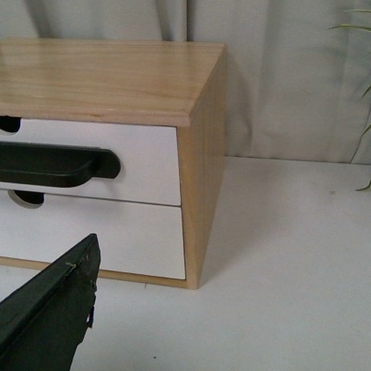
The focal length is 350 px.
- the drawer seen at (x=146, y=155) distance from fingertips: 0.209 m.
